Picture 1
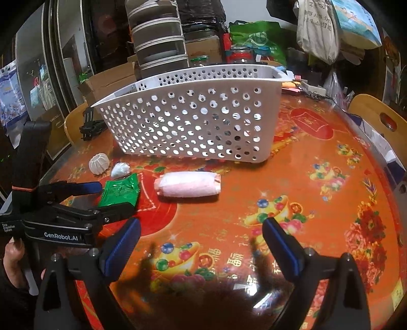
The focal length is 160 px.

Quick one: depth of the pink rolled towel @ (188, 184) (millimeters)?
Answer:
That's 171 millimetres.
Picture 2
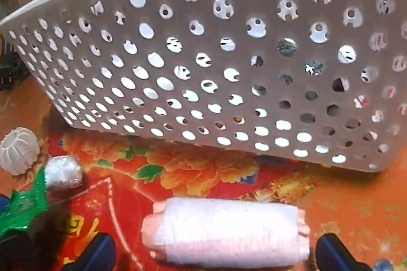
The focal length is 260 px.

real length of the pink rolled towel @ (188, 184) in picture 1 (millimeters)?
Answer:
It comes to about 78 millimetres.
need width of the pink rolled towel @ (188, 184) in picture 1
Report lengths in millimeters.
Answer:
Around 31 millimetres across.
